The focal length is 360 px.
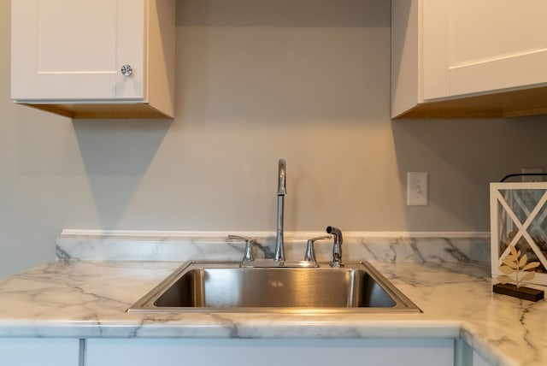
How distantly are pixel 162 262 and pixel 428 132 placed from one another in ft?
3.43

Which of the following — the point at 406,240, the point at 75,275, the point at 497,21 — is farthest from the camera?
the point at 406,240

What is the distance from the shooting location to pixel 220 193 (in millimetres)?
1307

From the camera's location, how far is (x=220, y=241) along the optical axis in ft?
4.14

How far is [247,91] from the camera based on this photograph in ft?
4.30

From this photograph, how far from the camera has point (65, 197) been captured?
1.30 metres

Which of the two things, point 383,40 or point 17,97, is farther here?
point 383,40

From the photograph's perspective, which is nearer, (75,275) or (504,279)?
(504,279)

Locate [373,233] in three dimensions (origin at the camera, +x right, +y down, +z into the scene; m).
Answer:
(0.36, 0.18, 1.30)

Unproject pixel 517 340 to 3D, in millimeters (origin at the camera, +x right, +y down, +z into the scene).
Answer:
(423, 274, 626)

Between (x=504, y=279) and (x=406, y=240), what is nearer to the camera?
(x=504, y=279)

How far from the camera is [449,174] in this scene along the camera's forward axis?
1298 mm

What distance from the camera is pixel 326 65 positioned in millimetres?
1309

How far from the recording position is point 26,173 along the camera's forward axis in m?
1.30

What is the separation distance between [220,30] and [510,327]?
3.99 feet

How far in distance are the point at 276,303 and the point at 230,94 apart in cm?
74

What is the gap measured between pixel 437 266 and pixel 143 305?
0.94 meters

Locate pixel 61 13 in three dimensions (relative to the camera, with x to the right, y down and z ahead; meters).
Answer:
(-0.59, -0.47, 1.01)

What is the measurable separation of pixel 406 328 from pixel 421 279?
1.22 feet

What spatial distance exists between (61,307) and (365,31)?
126 cm

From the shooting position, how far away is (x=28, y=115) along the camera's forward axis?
131cm

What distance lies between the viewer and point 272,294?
1.16 metres

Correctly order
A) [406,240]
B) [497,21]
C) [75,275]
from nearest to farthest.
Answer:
[497,21], [75,275], [406,240]
